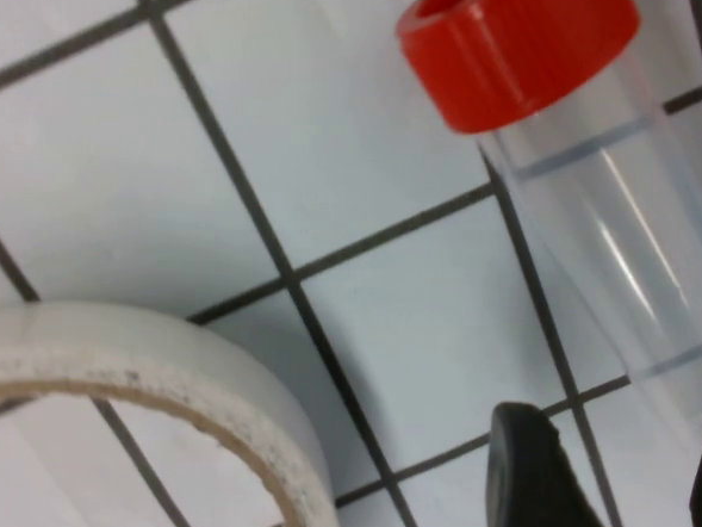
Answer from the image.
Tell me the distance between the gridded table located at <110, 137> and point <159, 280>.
27 mm.
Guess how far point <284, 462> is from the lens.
121 mm.
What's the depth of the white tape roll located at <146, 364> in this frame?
111 mm.
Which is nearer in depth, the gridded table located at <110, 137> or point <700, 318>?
The gridded table located at <110, 137>.
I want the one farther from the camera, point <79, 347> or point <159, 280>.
Point <159, 280>.
